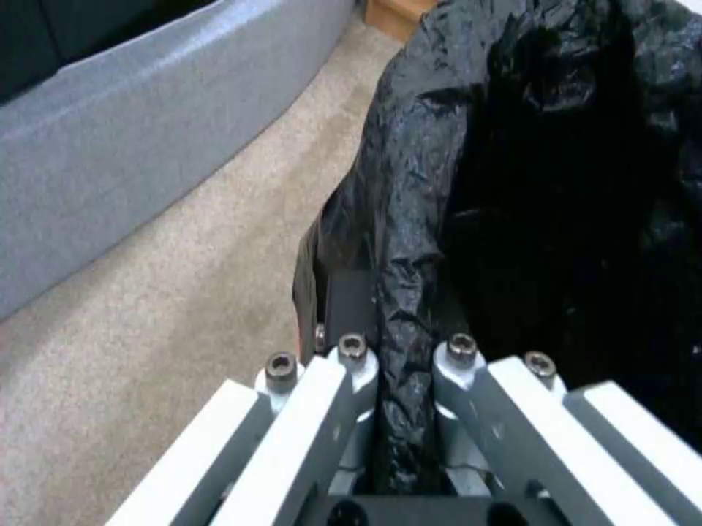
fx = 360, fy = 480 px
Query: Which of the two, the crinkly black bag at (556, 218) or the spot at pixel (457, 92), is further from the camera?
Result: crinkly black bag at (556, 218)
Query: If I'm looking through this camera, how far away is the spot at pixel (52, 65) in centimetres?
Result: 36.7
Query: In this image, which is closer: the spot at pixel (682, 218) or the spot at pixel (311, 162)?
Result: spot at pixel (682, 218)
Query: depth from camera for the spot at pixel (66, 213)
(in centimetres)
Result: 42.3
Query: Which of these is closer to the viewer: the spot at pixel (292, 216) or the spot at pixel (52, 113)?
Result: spot at pixel (52, 113)
